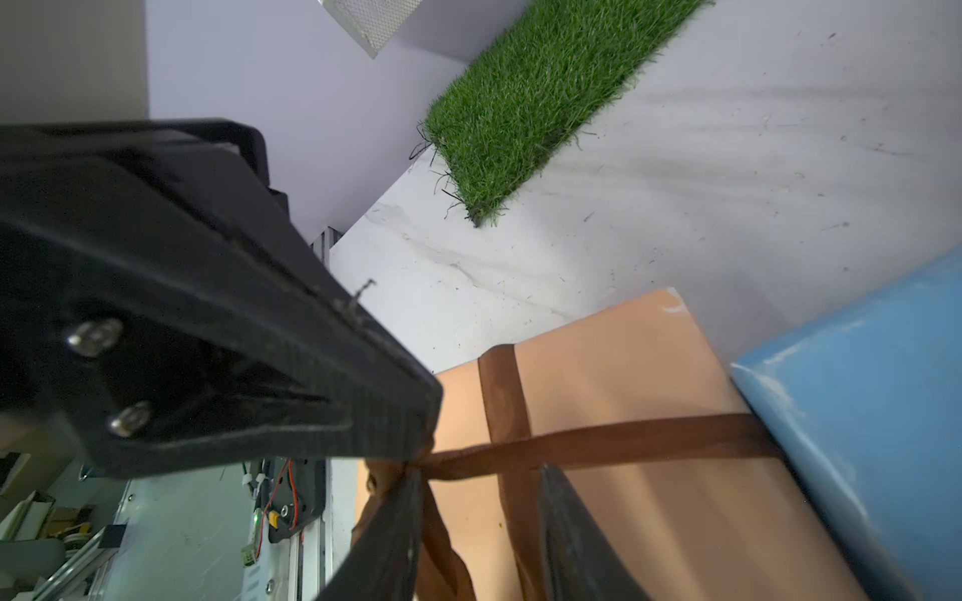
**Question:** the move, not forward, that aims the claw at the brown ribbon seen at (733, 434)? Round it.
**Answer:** 3 inches right and 0 inches up to line up with the brown ribbon seen at (733, 434).

